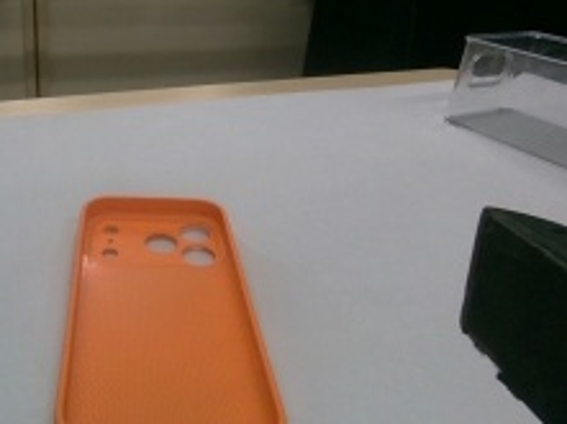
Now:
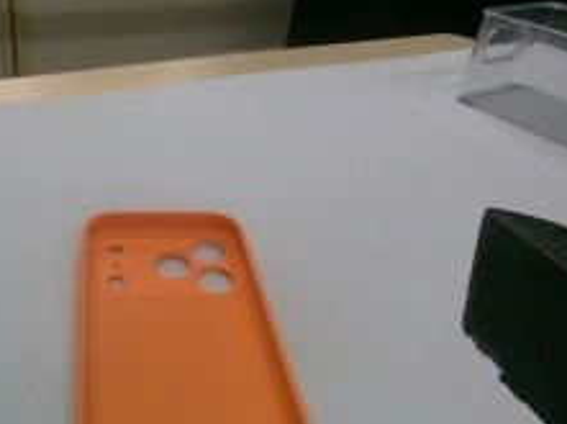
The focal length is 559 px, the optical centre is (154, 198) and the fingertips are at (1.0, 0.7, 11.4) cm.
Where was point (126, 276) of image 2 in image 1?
[119, 250]
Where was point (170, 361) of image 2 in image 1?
[151, 316]
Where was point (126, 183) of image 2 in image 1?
[126, 179]
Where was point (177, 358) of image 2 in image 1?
[158, 314]
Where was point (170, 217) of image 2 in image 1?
[161, 202]
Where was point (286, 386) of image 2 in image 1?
[253, 339]
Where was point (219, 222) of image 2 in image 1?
[206, 208]
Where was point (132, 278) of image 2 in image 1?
[123, 252]
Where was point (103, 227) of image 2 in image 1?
[101, 210]
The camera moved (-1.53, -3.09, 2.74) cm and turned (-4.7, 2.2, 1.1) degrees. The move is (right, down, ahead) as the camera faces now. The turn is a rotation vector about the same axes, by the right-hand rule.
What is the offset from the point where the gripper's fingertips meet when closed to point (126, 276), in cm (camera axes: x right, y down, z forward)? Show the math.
In image 1: (119, 250)
Lens distortion: small
With the camera's turn undone = (119, 250) rotated by (4.7, -2.2, -1.1) degrees = (98, 205)
Parallax in y = 205 − 276 = -71 px
Pixels from centre = 205 − 198 = 7 px
Depth = (focal length × move down − pixels from centre × move ahead) / parallax = (559 × (-3.09) − 7 × 2.74) / (-71) = (-1727.31 − 19.18) / (-71) = -1746.49 / (-71) = 24.6 cm
Right of the camera = (x − centre x) × depth / focal length = (126 − 154) × 24.6 / 559 = -1.2 cm
Down from the camera = (y − centre y) × depth / focal length = (276 − 198) × 24.6 / 559 = 3.4 cm
From the fingertips = (right, down, depth) − fingertips = (-1.2, 3.4, 24.6) − (1.0, 0.7, 11.4) = (-2.2, 2.7, 13.2) cm
Would closing now pinch that exact spot? no
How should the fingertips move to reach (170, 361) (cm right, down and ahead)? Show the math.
In image 1: (151, 316)
Lens distortion: small
With the camera's turn undone = (151, 316) rotated by (4.7, -2.2, -1.1) degrees = (132, 269)
Parallax in y = 269 − 361 = -92 px
Pixels from centre = 269 − 198 = 71 px
Depth = (focal length × move down − pixels from centre × move ahead) / parallax = (559 × (-3.09) − 71 × 2.74) / (-92) = (-1727.31 − 194.54) / (-92) = -1921.85 / (-92) = 20.9 cm
Right of the camera = (x − centre x) × depth / focal length = (170 − 154) × 20.9 / 559 = 0.6 cm
Down from the camera = (y − centre y) × depth / focal length = (361 − 198) × 20.9 / 559 = 6.1 cm
From the fingertips = (right, down, depth) − fingertips = (0.6, 6.1, 20.9) − (1.0, 0.7, 11.4) = (-0.4, 5.4, 9.5) cm
Would closing now pinch that exact spot? no
